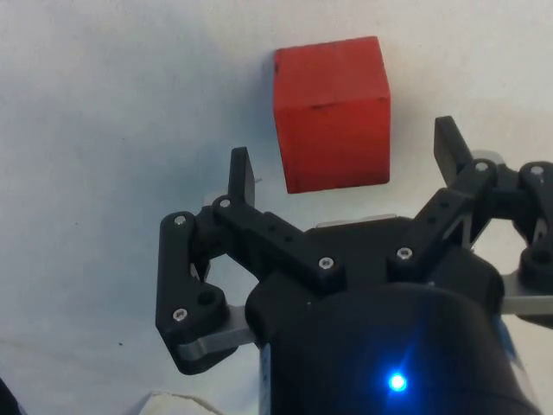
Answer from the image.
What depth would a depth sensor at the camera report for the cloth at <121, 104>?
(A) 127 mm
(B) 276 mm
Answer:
(B)
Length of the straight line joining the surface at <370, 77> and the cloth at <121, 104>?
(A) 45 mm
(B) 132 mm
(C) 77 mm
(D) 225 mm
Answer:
(B)
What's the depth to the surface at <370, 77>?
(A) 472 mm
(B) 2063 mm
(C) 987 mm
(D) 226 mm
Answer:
(D)
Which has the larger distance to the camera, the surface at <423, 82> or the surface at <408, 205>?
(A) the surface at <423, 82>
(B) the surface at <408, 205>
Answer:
(B)
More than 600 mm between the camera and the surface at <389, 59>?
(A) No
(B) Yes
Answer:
(A)
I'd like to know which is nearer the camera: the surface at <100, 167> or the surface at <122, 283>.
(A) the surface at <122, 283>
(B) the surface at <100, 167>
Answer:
(B)
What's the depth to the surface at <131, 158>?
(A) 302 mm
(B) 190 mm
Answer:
(A)
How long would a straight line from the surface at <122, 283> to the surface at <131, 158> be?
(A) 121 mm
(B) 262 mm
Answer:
(A)
